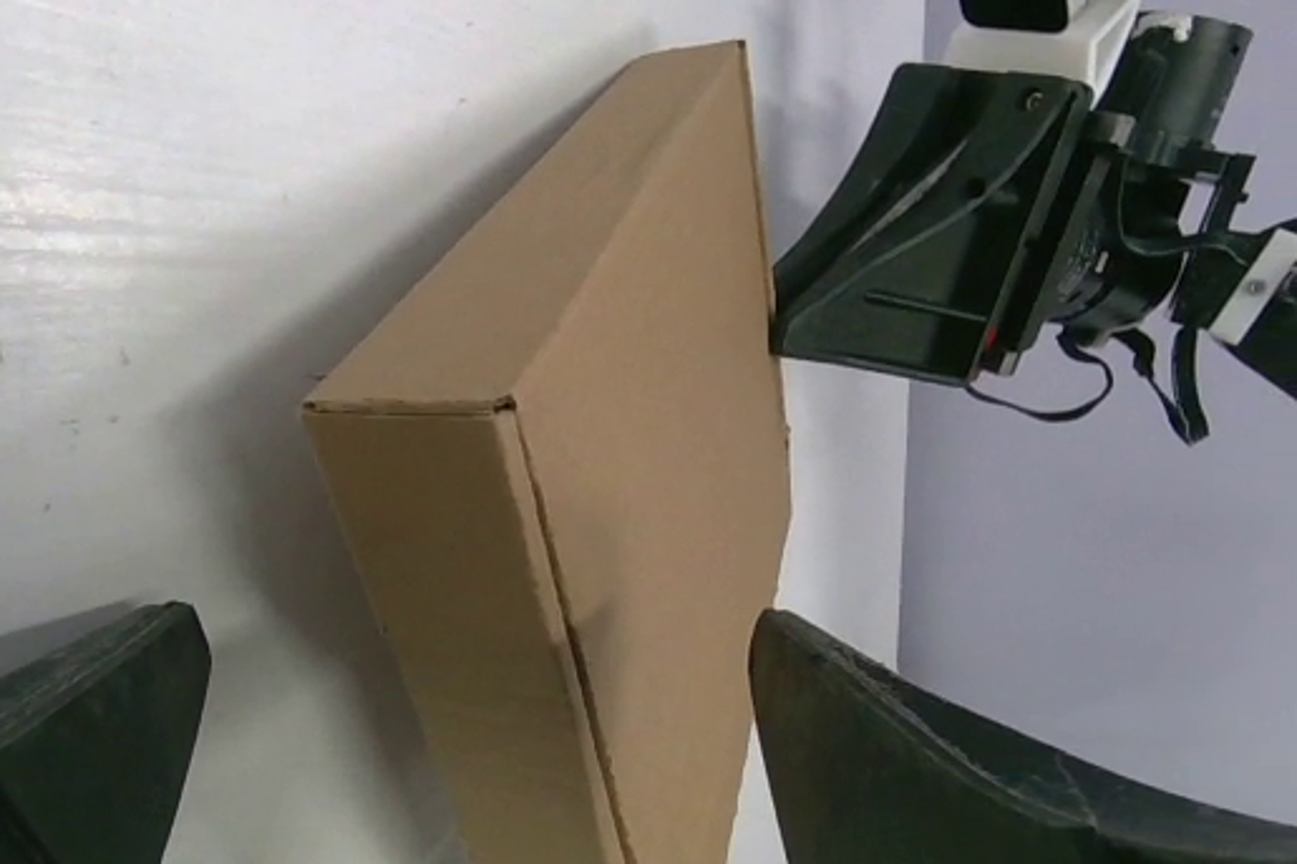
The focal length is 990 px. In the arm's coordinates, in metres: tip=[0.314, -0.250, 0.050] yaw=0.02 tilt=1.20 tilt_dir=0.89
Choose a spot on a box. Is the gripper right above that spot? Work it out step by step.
Box: at (545, 555)
Spot straight below the gripper: (474, 620)
Error right in the picture ≈ -0.003 m
Error up in the picture ≈ 0.012 m
Picture right, in the arm's axes = (cos(yaw), sin(yaw)) = (cos(0.02), sin(0.02)) = (1.000, 0.020)
Picture up, in the arm's axes = (-sin(yaw), cos(yaw)) = (-0.020, 1.000)
Move = error right * picture right + error up * picture up = -0.003 * (1.000, 0.020) + 0.012 * (-0.020, 1.000) = (-0.003, 0.012) m
Goal = tip + move = (0.314, -0.250) + (-0.003, 0.012) = (0.311, -0.238) m
Length of the move = sqrt((-0.003)^2 + 0.012^2) = 0.012 m
Lined up (within 0.02 m)? 0.012 < 0.02, so yes
